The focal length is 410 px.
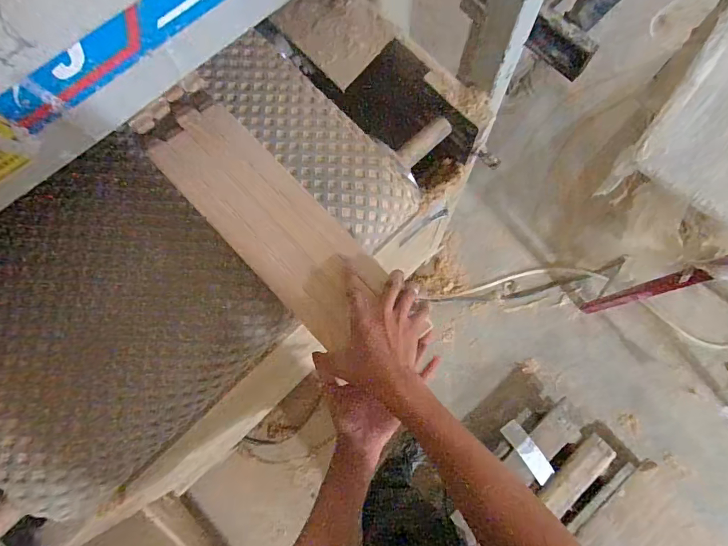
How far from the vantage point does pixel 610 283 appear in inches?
50.98

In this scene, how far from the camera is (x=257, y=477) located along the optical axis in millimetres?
1377

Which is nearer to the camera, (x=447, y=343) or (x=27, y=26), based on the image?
(x=27, y=26)

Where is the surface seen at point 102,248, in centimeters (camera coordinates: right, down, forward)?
(-34.2, -3.3, 57.2)

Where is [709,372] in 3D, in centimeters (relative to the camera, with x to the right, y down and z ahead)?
(121.9, 34.9, 134.4)

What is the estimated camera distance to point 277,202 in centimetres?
56.1

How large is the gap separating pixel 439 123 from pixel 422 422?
0.464 meters

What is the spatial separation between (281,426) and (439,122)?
1.131m

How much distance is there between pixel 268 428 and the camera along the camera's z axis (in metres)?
1.391

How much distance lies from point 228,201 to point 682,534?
1.516 metres

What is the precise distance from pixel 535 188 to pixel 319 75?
1.061 m

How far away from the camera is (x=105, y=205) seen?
1.898 feet

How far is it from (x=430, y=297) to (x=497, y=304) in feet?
0.864

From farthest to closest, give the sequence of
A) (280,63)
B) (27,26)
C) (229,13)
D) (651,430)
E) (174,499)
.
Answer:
1. (651,430)
2. (174,499)
3. (280,63)
4. (229,13)
5. (27,26)

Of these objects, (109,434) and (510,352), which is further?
(510,352)

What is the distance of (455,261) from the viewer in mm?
1464

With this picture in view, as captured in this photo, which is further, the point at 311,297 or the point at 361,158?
the point at 361,158

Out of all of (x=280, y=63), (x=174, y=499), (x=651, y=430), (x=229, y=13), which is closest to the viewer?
(x=229, y=13)

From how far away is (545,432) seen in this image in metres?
1.235

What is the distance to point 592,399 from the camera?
1288mm

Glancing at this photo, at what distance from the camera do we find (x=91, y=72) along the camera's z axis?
43.5 cm

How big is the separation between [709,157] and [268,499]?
150.8 centimetres

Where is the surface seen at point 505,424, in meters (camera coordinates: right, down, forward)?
(0.458, 0.487, 1.280)
